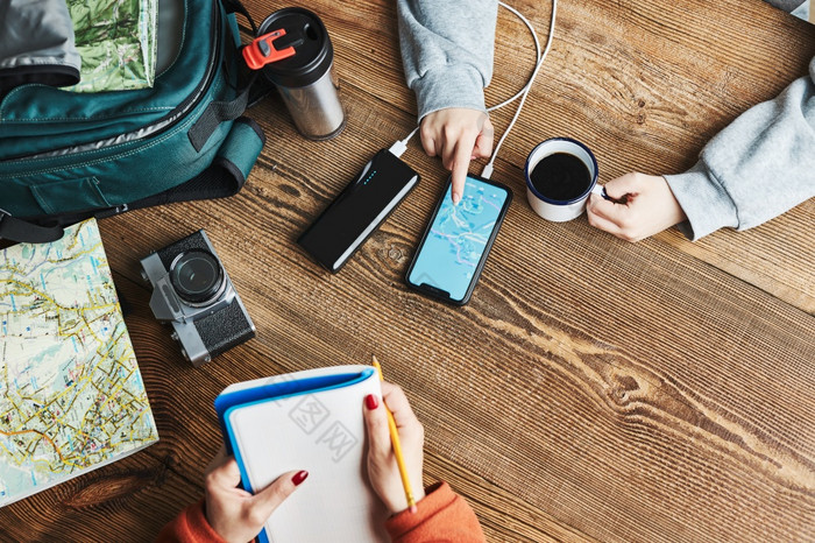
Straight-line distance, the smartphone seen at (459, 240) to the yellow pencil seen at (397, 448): 26.8 centimetres.
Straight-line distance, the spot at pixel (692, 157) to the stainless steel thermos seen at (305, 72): 45.1 centimetres.
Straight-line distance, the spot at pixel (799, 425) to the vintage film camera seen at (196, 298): 66.2 centimetres.
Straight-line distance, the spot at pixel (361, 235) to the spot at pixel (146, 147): 25.3 centimetres.
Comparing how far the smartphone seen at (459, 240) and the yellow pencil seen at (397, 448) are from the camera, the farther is the smartphone.
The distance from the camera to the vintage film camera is 84.5 centimetres.
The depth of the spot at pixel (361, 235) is 90.4 centimetres.
